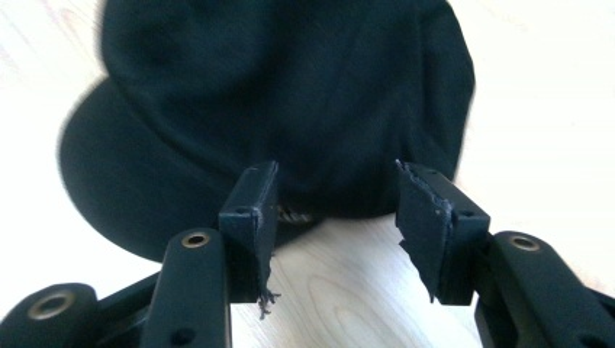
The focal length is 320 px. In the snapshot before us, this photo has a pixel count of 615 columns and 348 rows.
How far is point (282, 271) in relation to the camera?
17.8cm

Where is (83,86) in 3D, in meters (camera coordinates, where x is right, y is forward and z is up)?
(-0.152, 0.213, 0.059)

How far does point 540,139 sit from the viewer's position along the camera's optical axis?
225 mm

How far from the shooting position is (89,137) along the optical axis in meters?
0.186

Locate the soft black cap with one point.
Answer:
[290,102]

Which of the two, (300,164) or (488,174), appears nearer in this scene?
(300,164)

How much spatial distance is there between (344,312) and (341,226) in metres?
0.048

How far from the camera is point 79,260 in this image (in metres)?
0.170

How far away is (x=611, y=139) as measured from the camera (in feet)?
0.750

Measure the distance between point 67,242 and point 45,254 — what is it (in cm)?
1.1

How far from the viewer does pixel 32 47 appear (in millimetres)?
220

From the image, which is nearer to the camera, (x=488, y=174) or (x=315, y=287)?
(x=315, y=287)

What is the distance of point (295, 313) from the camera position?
170 mm

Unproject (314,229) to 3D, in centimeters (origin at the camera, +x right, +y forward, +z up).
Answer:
(0.4, 18.9, -3.4)

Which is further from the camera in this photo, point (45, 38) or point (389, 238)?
point (45, 38)

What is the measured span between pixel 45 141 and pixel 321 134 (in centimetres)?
17.2

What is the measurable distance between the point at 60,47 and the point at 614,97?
0.416m

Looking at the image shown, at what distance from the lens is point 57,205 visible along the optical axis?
180 mm
